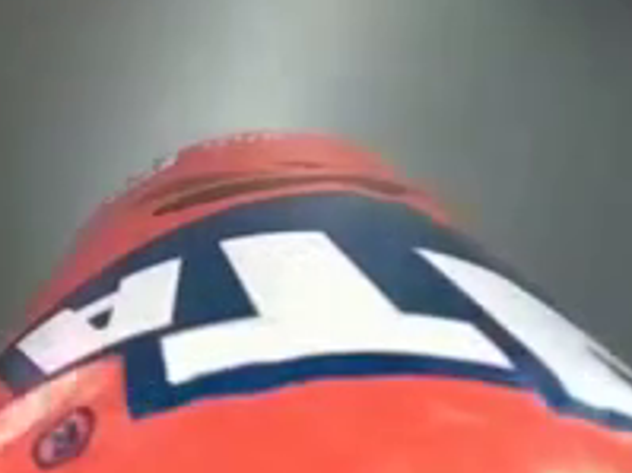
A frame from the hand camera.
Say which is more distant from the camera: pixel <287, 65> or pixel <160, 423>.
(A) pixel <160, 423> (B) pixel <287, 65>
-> B
